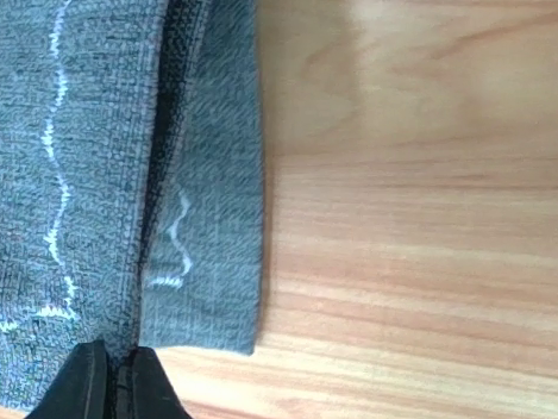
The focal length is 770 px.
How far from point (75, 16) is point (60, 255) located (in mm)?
45

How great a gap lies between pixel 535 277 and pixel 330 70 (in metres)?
0.062

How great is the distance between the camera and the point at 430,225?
17.7 centimetres

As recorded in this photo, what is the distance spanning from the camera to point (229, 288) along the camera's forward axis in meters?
0.197

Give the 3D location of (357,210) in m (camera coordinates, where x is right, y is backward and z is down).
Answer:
(0.017, -0.181, 0.000)

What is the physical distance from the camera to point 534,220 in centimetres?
16.9

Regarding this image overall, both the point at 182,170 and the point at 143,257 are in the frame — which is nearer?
the point at 143,257

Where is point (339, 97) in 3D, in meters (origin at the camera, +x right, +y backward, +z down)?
(0.012, -0.169, -0.023)

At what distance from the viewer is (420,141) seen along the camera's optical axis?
6.62 inches

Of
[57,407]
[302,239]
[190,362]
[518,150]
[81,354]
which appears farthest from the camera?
[190,362]

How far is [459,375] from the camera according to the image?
0.195 m

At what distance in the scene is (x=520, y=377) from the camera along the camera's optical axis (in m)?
0.190

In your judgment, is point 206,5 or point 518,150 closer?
point 206,5

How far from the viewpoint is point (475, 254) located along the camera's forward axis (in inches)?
6.97

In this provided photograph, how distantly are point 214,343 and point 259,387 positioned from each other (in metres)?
0.023

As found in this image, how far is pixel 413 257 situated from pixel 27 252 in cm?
8.7

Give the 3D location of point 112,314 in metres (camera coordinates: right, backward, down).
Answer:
(-0.031, -0.139, 0.019)

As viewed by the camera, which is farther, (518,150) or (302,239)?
(302,239)

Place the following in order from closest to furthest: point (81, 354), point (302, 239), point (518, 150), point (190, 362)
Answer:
1. point (81, 354)
2. point (518, 150)
3. point (302, 239)
4. point (190, 362)

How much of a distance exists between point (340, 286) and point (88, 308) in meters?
0.073

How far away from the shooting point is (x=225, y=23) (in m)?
0.161

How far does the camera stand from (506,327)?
0.184m

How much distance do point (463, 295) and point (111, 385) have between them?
0.312ft
